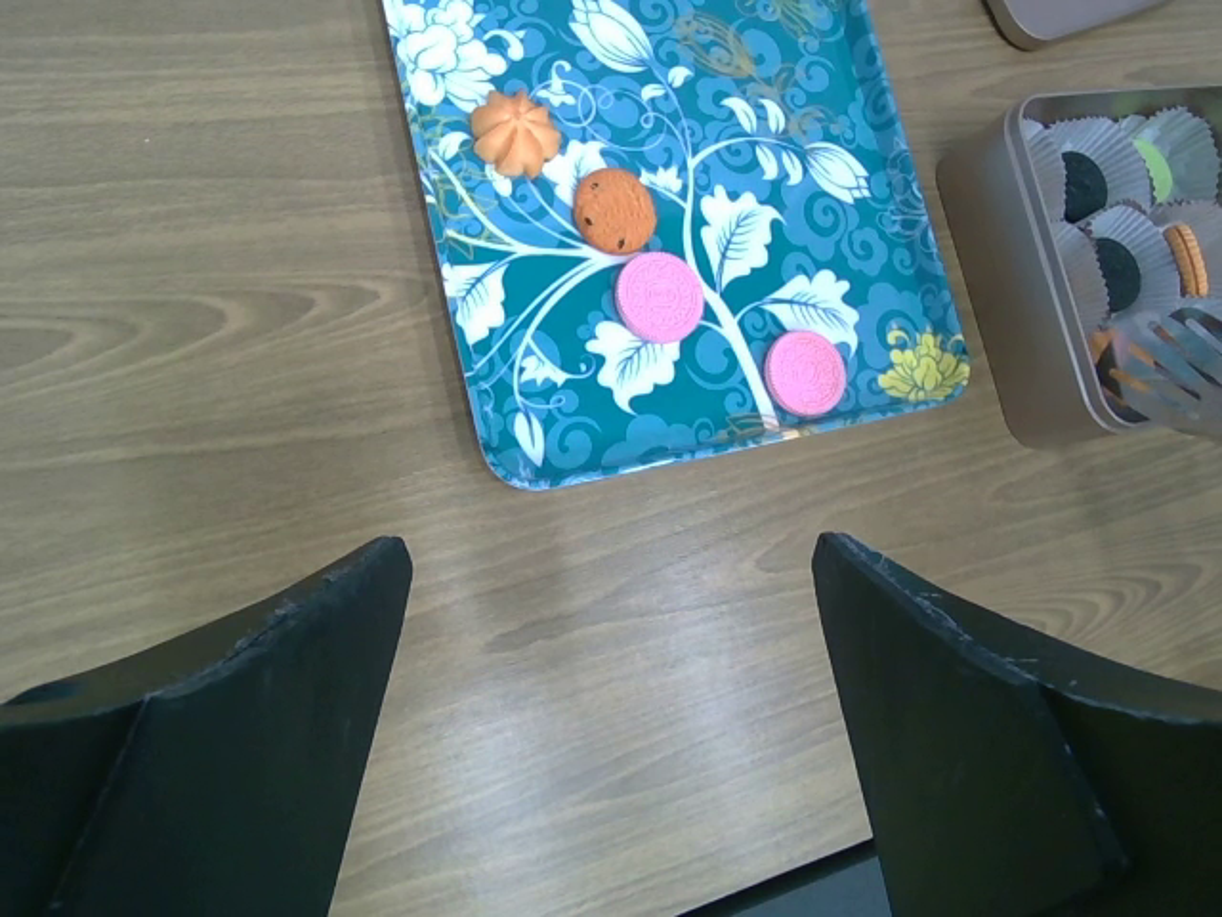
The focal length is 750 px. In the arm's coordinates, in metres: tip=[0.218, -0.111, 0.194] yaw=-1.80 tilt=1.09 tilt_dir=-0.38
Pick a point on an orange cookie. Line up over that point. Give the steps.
Orange cookie: pixel (613, 205)
Going straight down, the gripper lands at: (498, 581)
Gap right in the image ~ 0.050 m
Gap up in the image ~ 0.179 m
Image right, in the arm's axes = (cos(yaw), sin(yaw)) = (cos(-1.80), sin(-1.80)) = (-0.227, -0.974)
Image up, in the arm's axes = (-sin(yaw), cos(yaw)) = (0.974, -0.227)
Move = gap right * image right + gap up * image up = 0.050 * (-0.227, -0.974) + 0.179 * (0.974, -0.227) = (0.163, -0.089) m
Target = tip + move = (0.218, -0.111) + (0.163, -0.089) = (0.381, -0.200) m
Distance to move = sqrt(0.163**2 + (-0.089)**2) = 0.186 m
Lined up before the move (within 0.02 m)? 0.186 >= 0.02, so no
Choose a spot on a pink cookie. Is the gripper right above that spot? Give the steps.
Pink cookie: pixel (659, 297)
Going straight down, the gripper lands at: (498, 581)
Gap right in the image ~ 0.072 m
Gap up in the image ~ 0.135 m
Image right, in the arm's axes = (cos(yaw), sin(yaw)) = (cos(-1.80), sin(-1.80)) = (-0.227, -0.974)
Image up, in the arm's axes = (-sin(yaw), cos(yaw)) = (0.974, -0.227)
Move = gap right * image right + gap up * image up = 0.072 * (-0.227, -0.974) + 0.135 * (0.974, -0.227) = (0.115, -0.101) m
Target = tip + move = (0.218, -0.111) + (0.115, -0.101) = (0.333, -0.212) m
Distance to move = sqrt(0.115**2 + (-0.101)**2) = 0.153 m
Lined up (within 0.02 m)? 0.153 >= 0.02, so no
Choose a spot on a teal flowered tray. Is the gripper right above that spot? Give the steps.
Teal flowered tray: pixel (749, 109)
Going straight down, the gripper lands at: (498, 581)
Gap right in the image ~ 0.126 m
Gap up in the image ~ 0.248 m
Image right, in the arm's axes = (cos(yaw), sin(yaw)) = (cos(-1.80), sin(-1.80)) = (-0.227, -0.974)
Image up, in the arm's axes = (-sin(yaw), cos(yaw)) = (0.974, -0.227)
Move = gap right * image right + gap up * image up = 0.126 * (-0.227, -0.974) + 0.248 * (0.974, -0.227) = (0.213, -0.179) m
Target = tip + move = (0.218, -0.111) + (0.213, -0.179) = (0.431, -0.290) m
Distance to move = sqrt(0.213**2 + (-0.179)**2) = 0.278 m
Lined up (within 0.02 m)? 0.278 >= 0.02, so no
